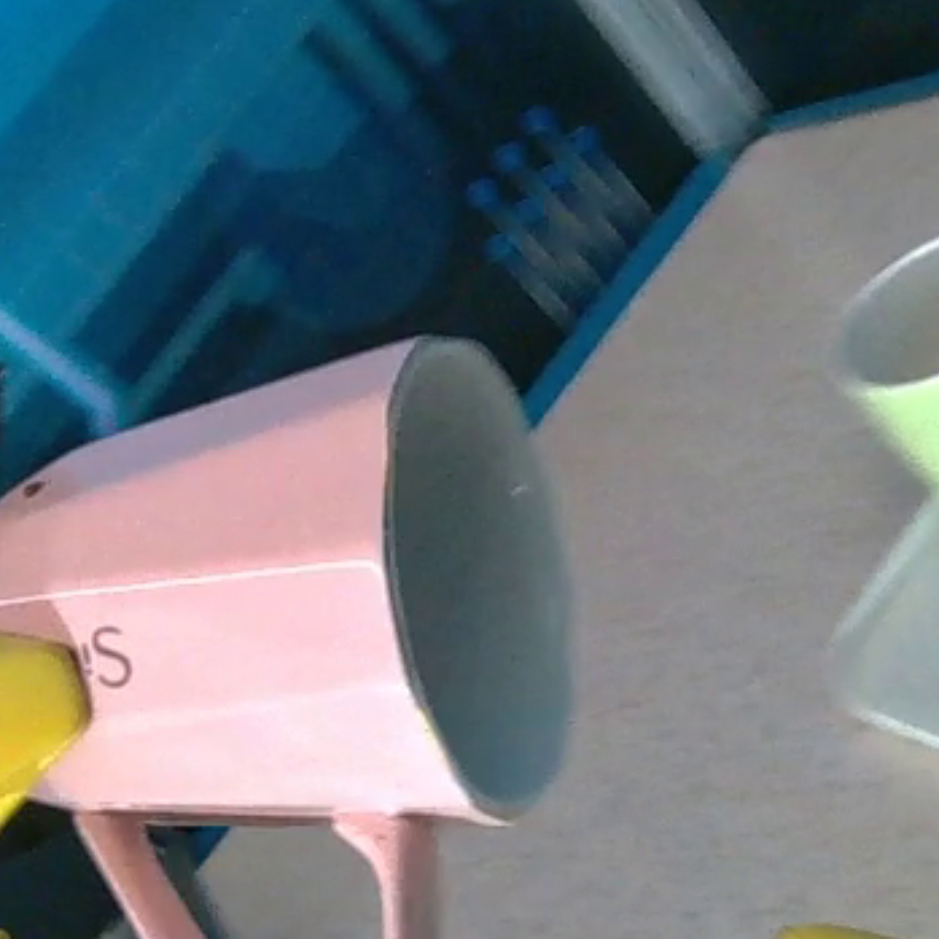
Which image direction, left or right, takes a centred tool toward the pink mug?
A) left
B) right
A
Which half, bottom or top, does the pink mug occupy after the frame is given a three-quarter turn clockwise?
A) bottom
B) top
A
